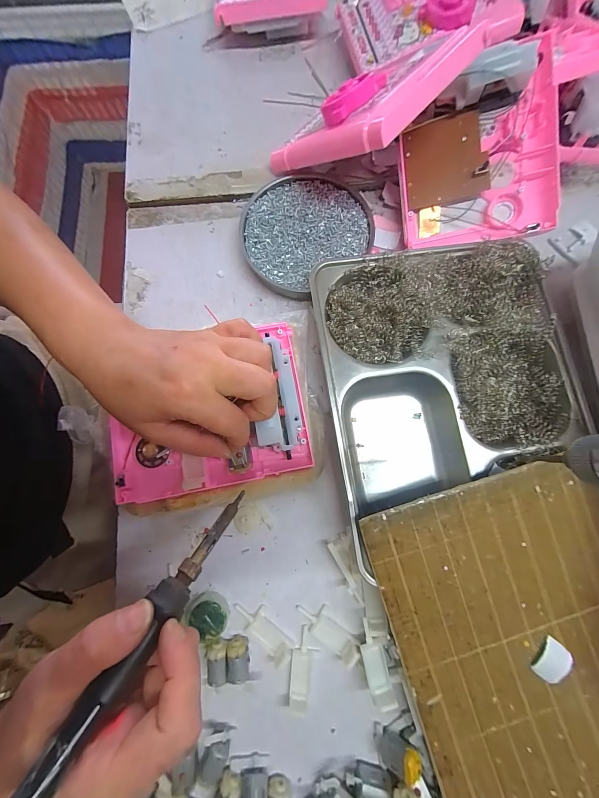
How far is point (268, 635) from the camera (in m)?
0.251
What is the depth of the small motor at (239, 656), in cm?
25.2
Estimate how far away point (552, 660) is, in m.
0.224
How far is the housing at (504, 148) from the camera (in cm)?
28.5
